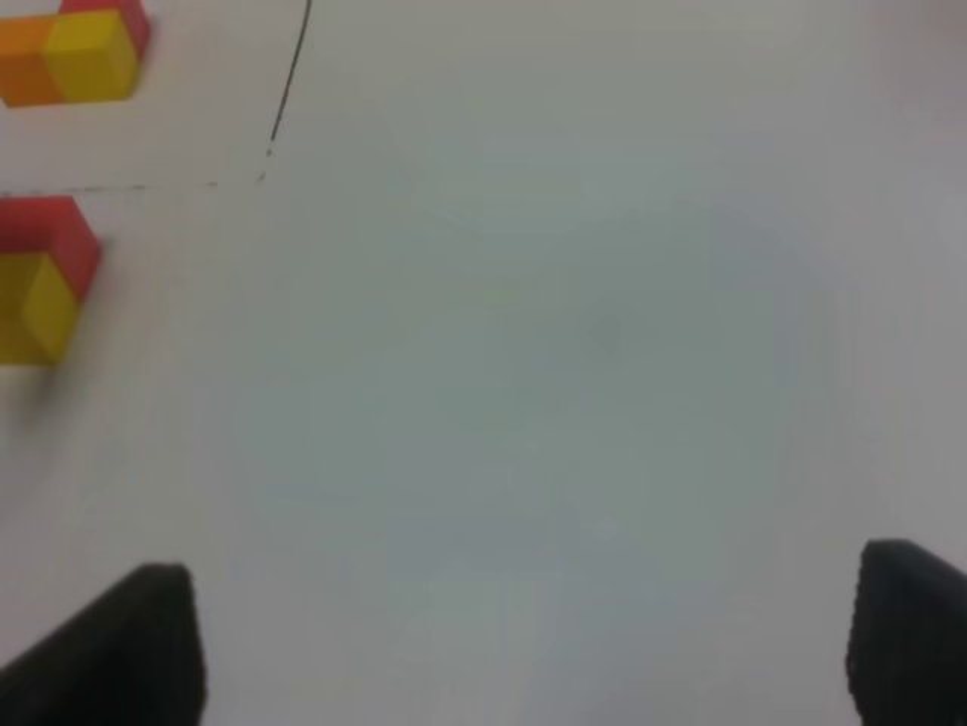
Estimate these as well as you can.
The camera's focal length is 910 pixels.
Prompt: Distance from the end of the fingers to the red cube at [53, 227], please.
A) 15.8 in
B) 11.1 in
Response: A

